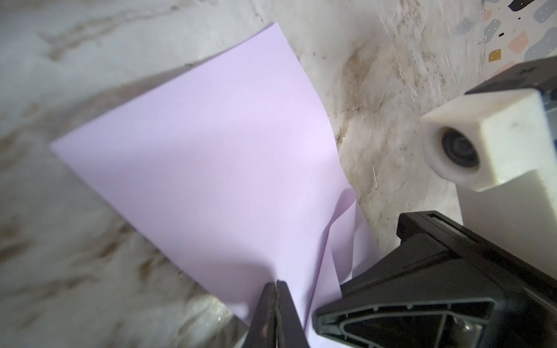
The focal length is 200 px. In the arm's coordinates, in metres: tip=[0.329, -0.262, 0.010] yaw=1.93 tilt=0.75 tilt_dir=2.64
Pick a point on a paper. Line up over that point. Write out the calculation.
Paper: pixel (211, 160)
Where the gripper would land: (269, 293)
Error right in the image ≈ -0.029 m
Error up in the image ≈ 0.059 m
Image right, in the arm's axes = (cos(yaw), sin(yaw)) = (cos(1.93), sin(1.93)) = (-0.352, 0.936)
Image up, in the arm's axes = (-sin(yaw), cos(yaw)) = (-0.936, -0.352)
Move = error right * image right + error up * image up = -0.029 * (-0.352, 0.936) + 0.059 * (-0.936, -0.352) = (-0.045, -0.048) m
New position = tip + move = (0.329, -0.262) + (-0.045, -0.048) = (0.284, -0.310) m
Distance to move = sqrt((-0.045)^2 + (-0.048)^2) = 0.066 m
Lined up before moving (within 0.02 m)? 0.066 >= 0.02, so no
